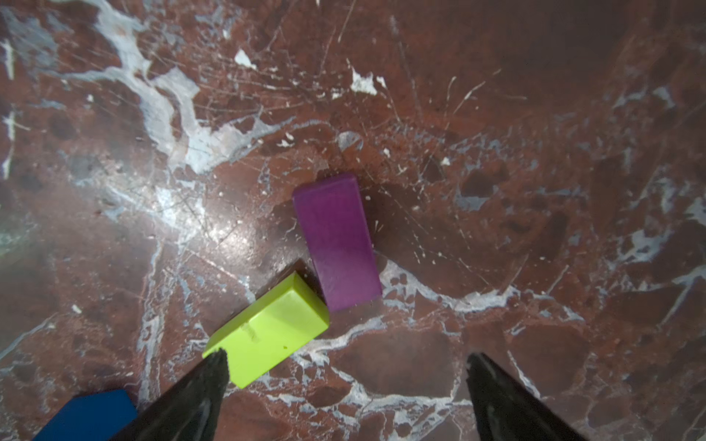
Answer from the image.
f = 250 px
**How far is the dark blue block at 92,417 from where the fingertips are? Answer in a sentence.**
The dark blue block at 92,417 is 155 mm away.

**Q: fingertip offset to the purple block at 327,201 in gripper frame? Tell me briefly.**
Approximately 9 mm left, 47 mm up and 37 mm forward.

